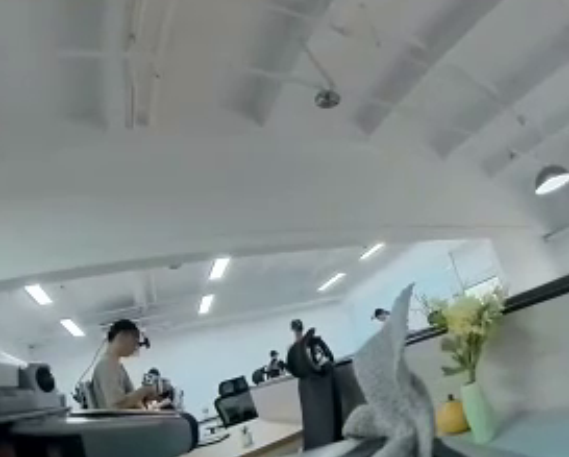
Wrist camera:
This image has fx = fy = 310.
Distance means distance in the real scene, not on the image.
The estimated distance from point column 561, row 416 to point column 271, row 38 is 316 cm.
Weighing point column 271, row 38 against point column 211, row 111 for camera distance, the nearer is point column 271, row 38.
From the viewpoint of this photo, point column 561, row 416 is 36 cm away.
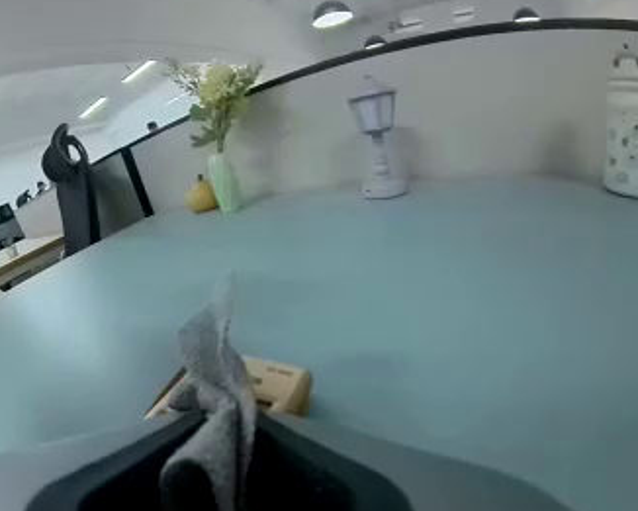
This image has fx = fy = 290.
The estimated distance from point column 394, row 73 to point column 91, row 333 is 61 cm.
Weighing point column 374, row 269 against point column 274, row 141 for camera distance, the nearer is point column 374, row 269.
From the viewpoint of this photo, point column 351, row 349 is 19 cm away.
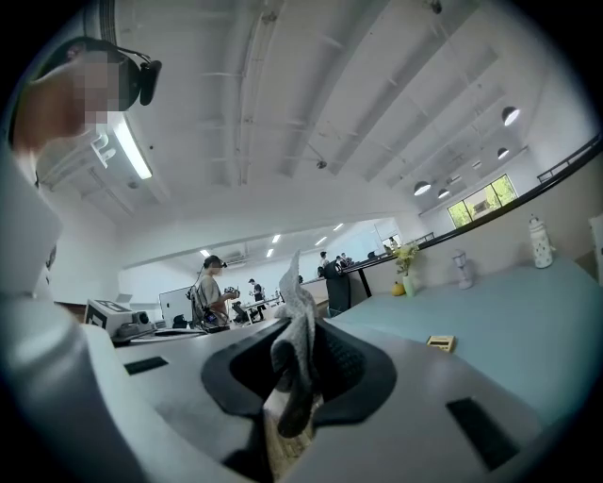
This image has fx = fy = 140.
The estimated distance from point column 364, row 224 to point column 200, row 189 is 535 cm.
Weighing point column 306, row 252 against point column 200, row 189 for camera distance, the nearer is point column 200, row 189.
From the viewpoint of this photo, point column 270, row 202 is 296 cm away.
